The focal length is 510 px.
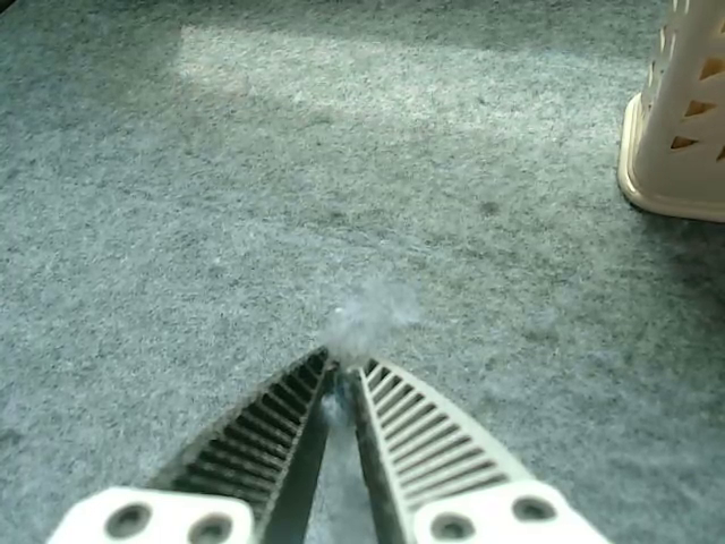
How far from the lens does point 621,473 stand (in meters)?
0.161

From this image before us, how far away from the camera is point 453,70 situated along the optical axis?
0.904ft

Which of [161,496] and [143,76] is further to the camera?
[143,76]

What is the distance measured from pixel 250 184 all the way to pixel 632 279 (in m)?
0.177

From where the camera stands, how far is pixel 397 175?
24.3cm

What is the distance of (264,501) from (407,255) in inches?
5.74

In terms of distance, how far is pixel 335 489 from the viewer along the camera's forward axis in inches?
6.72

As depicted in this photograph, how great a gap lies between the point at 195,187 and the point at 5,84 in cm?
20.2

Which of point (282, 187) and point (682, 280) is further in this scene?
point (282, 187)

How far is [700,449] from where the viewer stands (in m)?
0.160

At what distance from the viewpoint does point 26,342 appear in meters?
0.228

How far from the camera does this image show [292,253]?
22.9cm

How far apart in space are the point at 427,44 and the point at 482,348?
18.8 centimetres

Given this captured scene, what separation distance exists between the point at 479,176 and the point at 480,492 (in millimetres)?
178

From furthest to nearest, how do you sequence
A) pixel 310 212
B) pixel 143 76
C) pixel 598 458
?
pixel 143 76 > pixel 310 212 > pixel 598 458

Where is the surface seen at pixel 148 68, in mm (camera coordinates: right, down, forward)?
(-136, -130, 328)

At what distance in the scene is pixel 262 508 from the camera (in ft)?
0.264

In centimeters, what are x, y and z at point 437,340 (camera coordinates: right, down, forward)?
(2.9, 2.6, 19.4)

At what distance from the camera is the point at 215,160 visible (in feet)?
0.889

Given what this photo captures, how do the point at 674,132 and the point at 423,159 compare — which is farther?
the point at 423,159

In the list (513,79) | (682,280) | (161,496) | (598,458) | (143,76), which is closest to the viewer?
(161,496)

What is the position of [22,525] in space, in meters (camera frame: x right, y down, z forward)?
(-0.124, 0.092, 0.185)

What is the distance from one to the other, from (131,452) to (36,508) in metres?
0.039
